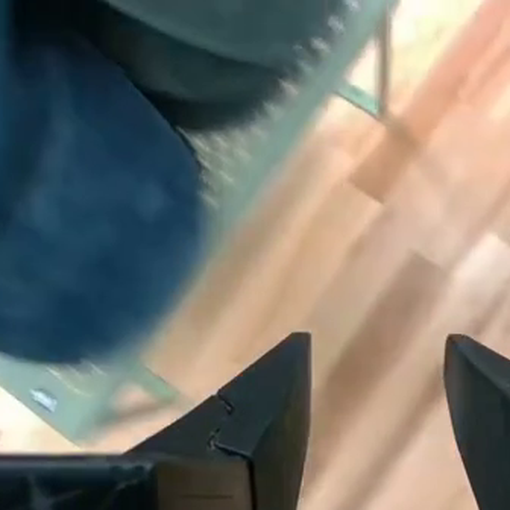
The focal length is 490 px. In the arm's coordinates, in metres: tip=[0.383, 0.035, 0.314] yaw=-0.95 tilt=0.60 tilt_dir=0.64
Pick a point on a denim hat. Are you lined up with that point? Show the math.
Denim hat: pixel (9, 181)
Where the gripper would land if lowered vertically: (350, 392)
Gap right in the image ~ -0.150 m
Gap up in the image ~ 0.083 m
Image right, in the arm's axes = (cos(yaw), sin(yaw)) = (cos(-0.95), sin(-0.95)) = (0.582, -0.813)
Image up, in the arm's axes = (-sin(yaw), cos(yaw)) = (0.813, 0.582)
Move = gap right * image right + gap up * image up = -0.150 * (0.582, -0.813) + 0.083 * (0.813, 0.582) = (-0.020, 0.170) m
Goal = tip + move = (0.383, 0.035) + (-0.020, 0.170) = (0.363, 0.205) m
Distance to move = sqrt((-0.020)**2 + 0.170**2) = 0.171 m
Lined up (within 0.02 m)? 0.171 >= 0.02, so no
